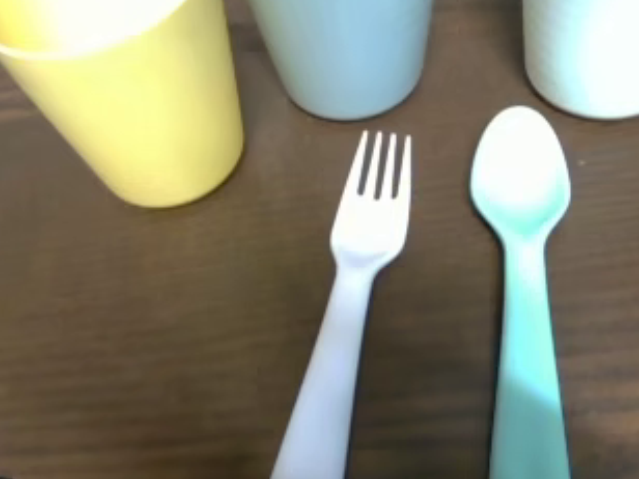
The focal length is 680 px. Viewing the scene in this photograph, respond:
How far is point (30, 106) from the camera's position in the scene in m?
0.305

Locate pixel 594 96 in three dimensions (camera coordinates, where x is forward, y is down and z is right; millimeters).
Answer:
(242, -51, 98)

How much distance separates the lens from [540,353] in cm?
19.9

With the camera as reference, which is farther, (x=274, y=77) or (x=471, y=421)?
(x=274, y=77)

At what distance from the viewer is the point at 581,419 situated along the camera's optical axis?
0.191 metres

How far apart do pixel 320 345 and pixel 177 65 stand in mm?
95

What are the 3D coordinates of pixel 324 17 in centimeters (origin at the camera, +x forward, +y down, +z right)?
(22.2, -7.1, 0.2)

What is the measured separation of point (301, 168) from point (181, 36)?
7.8 cm

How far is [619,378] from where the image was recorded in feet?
0.643

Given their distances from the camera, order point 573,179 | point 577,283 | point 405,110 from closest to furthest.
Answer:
point 577,283 → point 573,179 → point 405,110

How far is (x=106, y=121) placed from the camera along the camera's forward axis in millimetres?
209

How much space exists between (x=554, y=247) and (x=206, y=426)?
128 mm

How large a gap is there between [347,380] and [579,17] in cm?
13.6

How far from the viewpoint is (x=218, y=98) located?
22.9cm

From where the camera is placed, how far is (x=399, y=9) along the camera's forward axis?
0.744 feet

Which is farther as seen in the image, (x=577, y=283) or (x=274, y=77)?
(x=274, y=77)

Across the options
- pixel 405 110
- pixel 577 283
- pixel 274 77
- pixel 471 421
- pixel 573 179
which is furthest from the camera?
pixel 274 77

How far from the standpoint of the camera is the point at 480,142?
249 millimetres

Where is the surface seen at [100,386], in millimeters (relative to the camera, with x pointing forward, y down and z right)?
(218, 48, -71)

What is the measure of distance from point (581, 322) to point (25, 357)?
0.184 m

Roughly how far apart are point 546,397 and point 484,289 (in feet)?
0.140

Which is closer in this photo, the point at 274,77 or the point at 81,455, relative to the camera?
the point at 81,455

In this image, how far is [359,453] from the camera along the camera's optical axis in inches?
7.65
